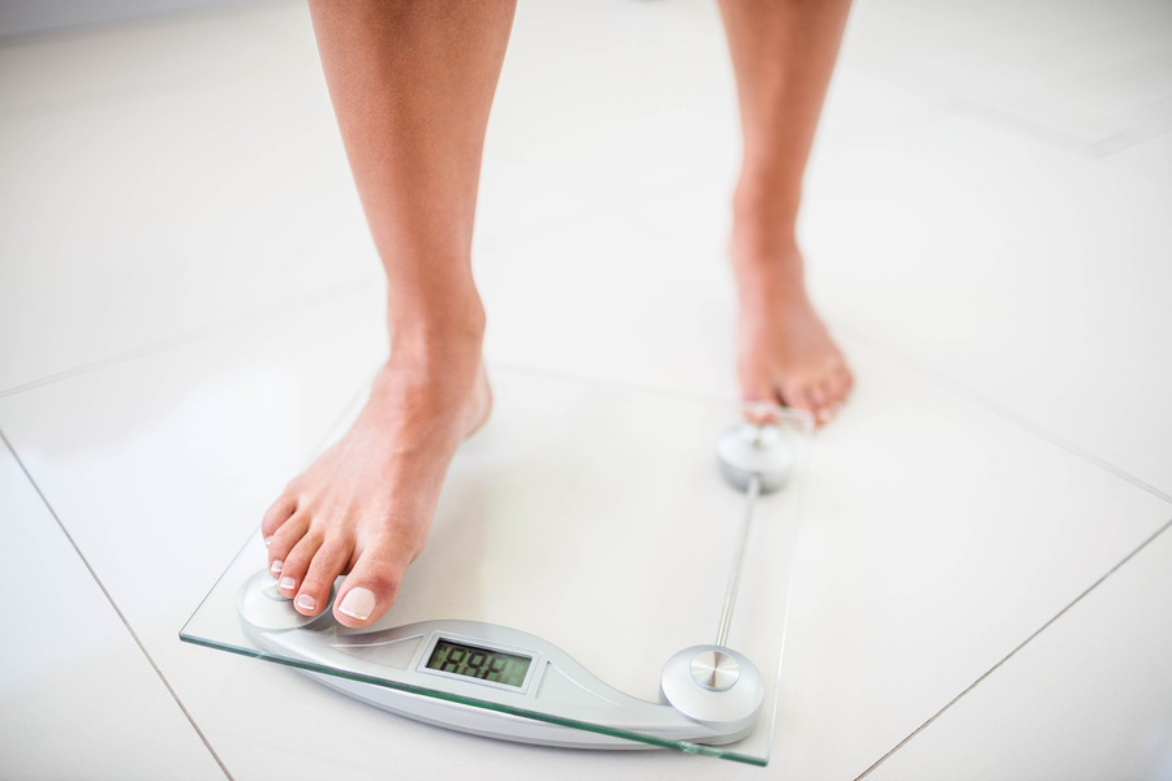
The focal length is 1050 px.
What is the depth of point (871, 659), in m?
0.552
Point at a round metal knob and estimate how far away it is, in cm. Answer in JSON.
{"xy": [719, 697], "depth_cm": 49.6}
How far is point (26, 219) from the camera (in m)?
0.822
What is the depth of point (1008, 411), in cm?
73.9
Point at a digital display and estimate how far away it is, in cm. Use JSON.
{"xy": [479, 663], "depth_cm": 51.7}
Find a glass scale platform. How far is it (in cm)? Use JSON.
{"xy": [571, 583], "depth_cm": 57.1}
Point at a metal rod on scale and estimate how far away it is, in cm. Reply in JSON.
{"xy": [737, 562], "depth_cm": 58.1}
